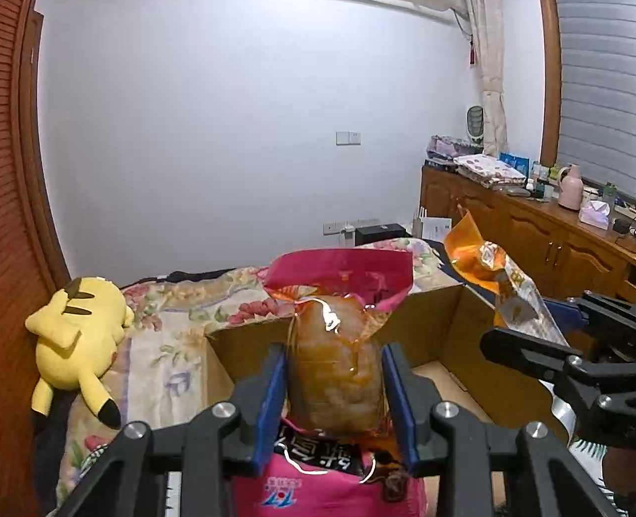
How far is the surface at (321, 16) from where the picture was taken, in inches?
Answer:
56.5
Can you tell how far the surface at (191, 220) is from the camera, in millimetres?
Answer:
1768
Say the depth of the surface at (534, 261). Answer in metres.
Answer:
1.287
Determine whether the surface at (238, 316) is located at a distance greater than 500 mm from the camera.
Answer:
Yes
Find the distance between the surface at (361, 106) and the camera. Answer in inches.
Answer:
70.1
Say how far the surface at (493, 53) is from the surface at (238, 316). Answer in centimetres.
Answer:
214.2
